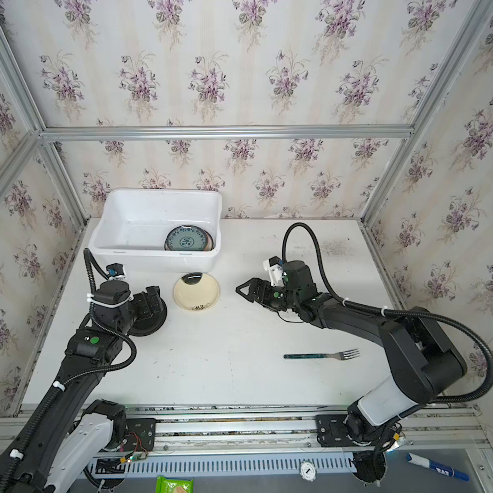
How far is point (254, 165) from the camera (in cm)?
113.2
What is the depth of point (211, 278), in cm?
103.6
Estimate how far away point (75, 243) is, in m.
1.210
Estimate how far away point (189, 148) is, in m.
1.083
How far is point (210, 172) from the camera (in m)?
1.148
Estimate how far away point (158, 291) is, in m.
0.786
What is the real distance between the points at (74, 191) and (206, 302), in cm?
66.9
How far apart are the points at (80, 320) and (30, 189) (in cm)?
56.0
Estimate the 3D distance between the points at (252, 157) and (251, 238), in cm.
30.7
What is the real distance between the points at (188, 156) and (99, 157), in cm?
32.5
